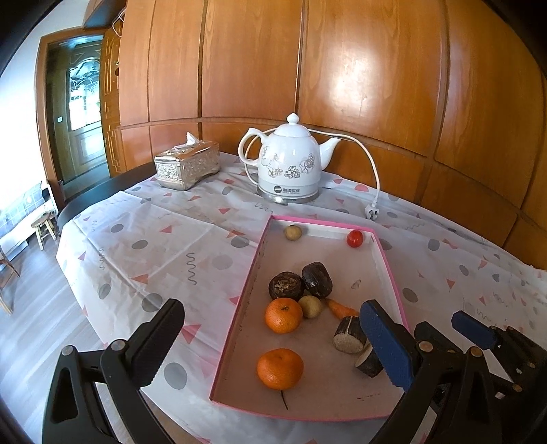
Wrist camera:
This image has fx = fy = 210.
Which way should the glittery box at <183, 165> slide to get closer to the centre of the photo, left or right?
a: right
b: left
a
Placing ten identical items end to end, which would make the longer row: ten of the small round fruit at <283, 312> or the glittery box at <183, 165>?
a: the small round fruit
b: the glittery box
b
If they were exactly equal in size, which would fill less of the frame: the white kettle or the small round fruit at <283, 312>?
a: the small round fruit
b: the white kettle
b
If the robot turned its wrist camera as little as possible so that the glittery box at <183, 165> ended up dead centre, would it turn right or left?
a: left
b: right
a
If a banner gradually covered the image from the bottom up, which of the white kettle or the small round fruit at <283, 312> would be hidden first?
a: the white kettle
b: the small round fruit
b
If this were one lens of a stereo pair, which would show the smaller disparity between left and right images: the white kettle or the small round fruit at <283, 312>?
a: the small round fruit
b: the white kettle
b
